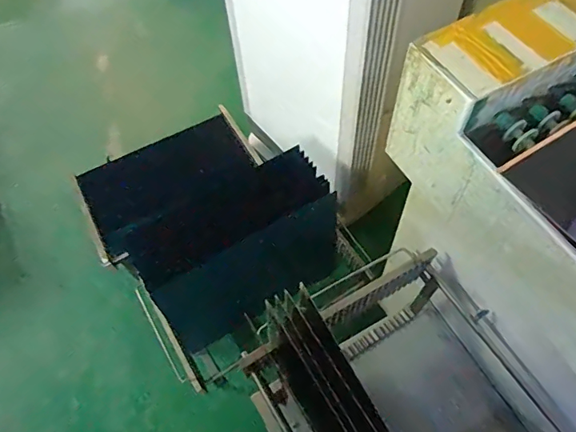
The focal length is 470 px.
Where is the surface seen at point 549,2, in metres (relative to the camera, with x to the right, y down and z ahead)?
(0.417, -0.340, 0.749)

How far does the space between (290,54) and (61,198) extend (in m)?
1.062

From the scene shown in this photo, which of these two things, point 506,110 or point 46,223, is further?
point 46,223

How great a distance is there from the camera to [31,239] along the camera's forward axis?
1.777 metres

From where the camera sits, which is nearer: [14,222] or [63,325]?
[63,325]

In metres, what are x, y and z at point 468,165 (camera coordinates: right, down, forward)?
(0.276, -0.078, 0.717)

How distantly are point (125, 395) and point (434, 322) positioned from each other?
0.875 meters

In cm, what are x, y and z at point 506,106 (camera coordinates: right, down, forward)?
(34.0, -17.2, 73.3)

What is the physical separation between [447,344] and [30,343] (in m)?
1.302

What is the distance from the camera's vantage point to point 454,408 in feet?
3.077

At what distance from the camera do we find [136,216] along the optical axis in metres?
1.489

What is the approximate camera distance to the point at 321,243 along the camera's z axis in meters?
1.500

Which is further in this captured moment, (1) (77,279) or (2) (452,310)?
(1) (77,279)

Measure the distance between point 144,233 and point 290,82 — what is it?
753 millimetres

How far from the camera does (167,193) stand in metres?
1.499

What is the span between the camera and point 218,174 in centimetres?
147.0

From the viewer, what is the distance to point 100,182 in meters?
1.562

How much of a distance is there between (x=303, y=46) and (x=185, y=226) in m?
0.749

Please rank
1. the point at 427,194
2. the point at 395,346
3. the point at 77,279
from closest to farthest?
the point at 427,194 → the point at 395,346 → the point at 77,279

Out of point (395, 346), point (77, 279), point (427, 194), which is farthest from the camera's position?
point (77, 279)

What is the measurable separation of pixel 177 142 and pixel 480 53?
1.104 m

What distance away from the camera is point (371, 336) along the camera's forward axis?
3.443 feet

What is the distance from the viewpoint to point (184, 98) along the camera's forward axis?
205.6cm
